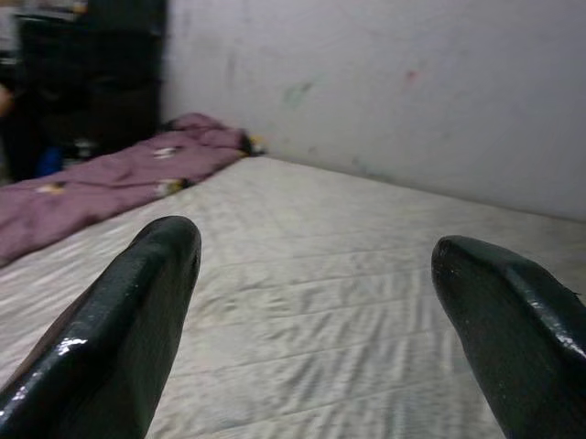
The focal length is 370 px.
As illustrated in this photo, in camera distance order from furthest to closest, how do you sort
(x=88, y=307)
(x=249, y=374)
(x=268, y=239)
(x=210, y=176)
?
1. (x=210, y=176)
2. (x=268, y=239)
3. (x=249, y=374)
4. (x=88, y=307)

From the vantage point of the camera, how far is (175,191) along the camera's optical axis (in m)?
1.17

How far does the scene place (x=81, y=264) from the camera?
79.0 centimetres

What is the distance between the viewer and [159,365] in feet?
0.25

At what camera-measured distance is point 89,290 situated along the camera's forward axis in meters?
0.07

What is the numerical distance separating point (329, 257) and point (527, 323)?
2.712 ft

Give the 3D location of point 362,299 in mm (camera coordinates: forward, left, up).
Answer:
(753, -135, -168)

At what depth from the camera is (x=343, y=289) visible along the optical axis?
78.0cm

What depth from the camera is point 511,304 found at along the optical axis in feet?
0.22

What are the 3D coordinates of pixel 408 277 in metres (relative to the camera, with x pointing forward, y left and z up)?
(0.838, -0.256, -0.137)

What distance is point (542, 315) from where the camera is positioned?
6.2cm

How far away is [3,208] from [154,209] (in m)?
0.37

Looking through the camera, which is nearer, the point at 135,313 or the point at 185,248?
the point at 135,313

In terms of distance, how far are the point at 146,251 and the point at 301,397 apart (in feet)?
1.74

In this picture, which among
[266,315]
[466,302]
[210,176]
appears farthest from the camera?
[210,176]

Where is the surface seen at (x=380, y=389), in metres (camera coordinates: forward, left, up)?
(0.561, -0.129, -0.262)

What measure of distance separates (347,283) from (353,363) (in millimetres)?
218

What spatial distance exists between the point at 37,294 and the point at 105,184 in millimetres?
489

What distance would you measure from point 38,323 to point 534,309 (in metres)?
0.76

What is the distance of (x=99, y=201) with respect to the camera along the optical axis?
3.323 feet

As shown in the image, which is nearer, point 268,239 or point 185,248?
point 185,248

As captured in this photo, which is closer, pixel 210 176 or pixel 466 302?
pixel 466 302

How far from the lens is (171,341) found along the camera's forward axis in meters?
0.08
